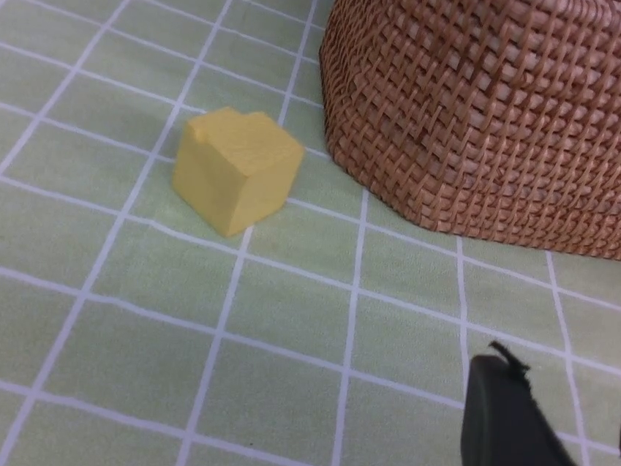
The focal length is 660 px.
Distance of the spot at pixel (316,43) from camera < 22 cm? Reply YES or NO.
=> NO
The spot at pixel (44,58) vs the spot at pixel (349,436): is the first one farther from the camera? Reply YES or NO.
=> YES
What distance separates the spot at pixel (442,212) from the camera (cm)? A rough figure will do.
=> approx. 30 cm
how far is it the spot at pixel (349,436) to the spot at pixel (316,43)
Report lengths in cm. A rough figure will do.
=> approx. 25 cm
